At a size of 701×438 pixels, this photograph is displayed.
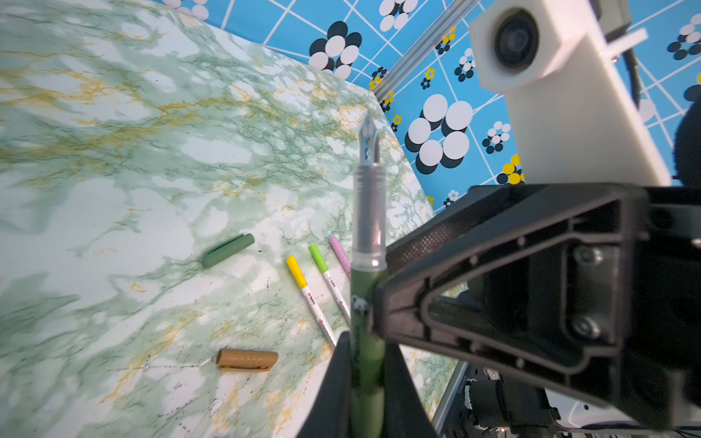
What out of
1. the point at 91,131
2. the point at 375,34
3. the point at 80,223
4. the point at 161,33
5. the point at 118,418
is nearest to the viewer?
the point at 118,418

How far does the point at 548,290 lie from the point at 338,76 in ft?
2.449

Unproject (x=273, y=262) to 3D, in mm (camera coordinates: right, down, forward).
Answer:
(-118, 71, 313)

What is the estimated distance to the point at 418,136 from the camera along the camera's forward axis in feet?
2.611

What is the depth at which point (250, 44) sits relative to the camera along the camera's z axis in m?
0.474

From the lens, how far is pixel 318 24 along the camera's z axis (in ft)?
1.823

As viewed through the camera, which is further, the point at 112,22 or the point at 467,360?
the point at 112,22

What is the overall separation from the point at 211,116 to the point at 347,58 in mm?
451

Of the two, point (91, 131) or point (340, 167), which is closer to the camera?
point (91, 131)

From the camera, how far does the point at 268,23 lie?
19.71 inches

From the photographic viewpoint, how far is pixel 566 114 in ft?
0.320

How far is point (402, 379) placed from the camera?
0.226ft

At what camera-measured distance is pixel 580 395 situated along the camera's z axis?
0.074 meters

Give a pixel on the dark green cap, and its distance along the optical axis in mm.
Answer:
(227, 250), 271 mm

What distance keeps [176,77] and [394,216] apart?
0.439m

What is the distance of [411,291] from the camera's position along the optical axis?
7.3 cm

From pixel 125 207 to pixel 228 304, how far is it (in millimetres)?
130

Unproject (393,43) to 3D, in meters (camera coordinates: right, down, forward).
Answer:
(0.077, -0.430, 0.713)
